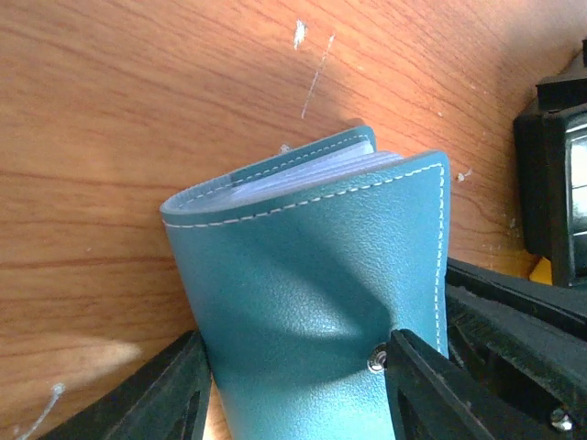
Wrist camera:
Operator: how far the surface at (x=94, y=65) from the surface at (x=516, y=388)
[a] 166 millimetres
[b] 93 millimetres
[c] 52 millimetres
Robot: [a]
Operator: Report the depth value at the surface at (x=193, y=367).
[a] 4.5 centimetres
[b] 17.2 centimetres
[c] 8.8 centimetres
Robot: [c]
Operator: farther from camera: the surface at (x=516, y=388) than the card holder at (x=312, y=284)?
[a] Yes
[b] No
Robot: [a]
